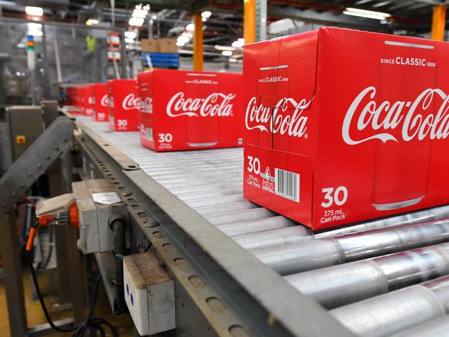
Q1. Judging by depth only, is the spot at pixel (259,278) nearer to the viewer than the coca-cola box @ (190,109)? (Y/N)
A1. Y.

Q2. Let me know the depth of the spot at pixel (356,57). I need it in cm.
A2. ~97.6 cm.

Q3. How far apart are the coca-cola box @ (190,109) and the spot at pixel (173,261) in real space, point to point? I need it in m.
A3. ~0.795 m.

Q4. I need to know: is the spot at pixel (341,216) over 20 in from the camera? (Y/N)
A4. Y.

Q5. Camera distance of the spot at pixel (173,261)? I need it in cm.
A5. ~92.5 cm.

